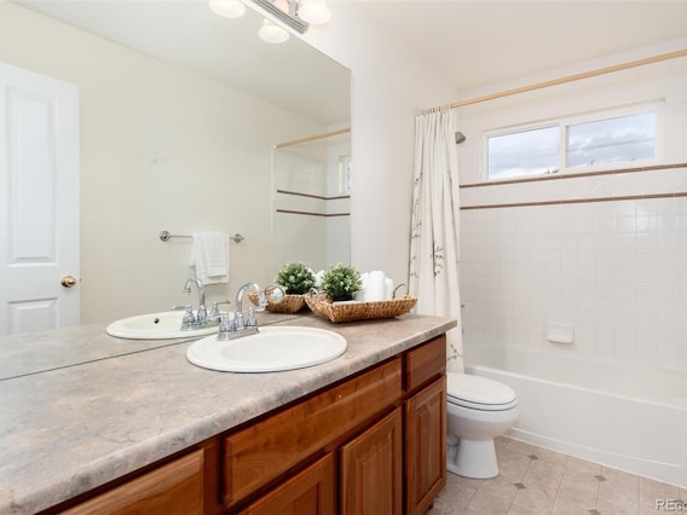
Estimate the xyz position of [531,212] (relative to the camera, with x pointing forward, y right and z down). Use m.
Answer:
(2.95, 1.46, -0.35)

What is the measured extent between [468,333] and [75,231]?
2909mm

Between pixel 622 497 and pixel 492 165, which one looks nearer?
pixel 622 497

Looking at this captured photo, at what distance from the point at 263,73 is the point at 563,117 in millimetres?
2363

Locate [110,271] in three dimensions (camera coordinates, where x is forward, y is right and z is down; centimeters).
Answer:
(113, -68, 4)

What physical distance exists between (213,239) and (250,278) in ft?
0.78

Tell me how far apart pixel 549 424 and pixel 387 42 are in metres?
2.48

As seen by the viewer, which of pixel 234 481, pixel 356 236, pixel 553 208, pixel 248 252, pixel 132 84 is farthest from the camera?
pixel 553 208

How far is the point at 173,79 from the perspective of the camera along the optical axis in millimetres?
1268

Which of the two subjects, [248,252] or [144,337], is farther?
[248,252]

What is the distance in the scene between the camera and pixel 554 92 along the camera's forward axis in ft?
9.32

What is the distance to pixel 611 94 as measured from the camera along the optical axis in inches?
104

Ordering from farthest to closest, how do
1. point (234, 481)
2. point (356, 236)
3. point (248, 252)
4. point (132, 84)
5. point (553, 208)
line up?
point (553, 208), point (356, 236), point (248, 252), point (132, 84), point (234, 481)

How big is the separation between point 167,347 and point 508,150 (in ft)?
9.64

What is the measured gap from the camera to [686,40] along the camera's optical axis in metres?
2.38

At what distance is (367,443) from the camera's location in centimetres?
115

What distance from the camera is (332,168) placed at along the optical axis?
1964mm

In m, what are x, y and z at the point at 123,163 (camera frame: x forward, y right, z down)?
(1.15, -0.65, -0.28)

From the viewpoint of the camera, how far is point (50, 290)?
3.30ft

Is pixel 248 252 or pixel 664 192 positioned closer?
pixel 248 252

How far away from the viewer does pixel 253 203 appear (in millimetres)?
1533

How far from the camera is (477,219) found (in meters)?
3.22

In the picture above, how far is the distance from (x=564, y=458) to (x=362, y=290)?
154 centimetres
